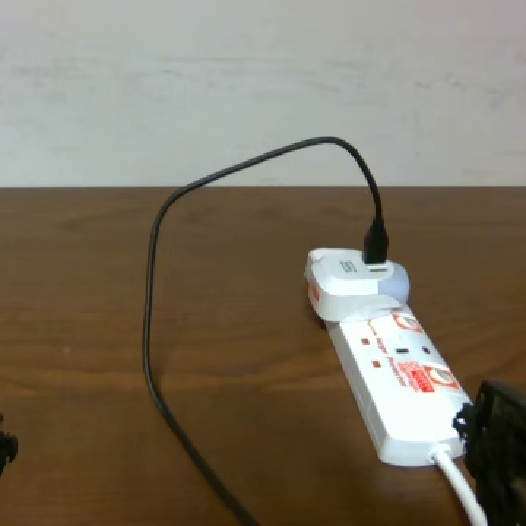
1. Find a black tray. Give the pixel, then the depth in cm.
I can't see the black tray here.
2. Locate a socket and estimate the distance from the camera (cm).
(x=390, y=371), 30.3 centimeters
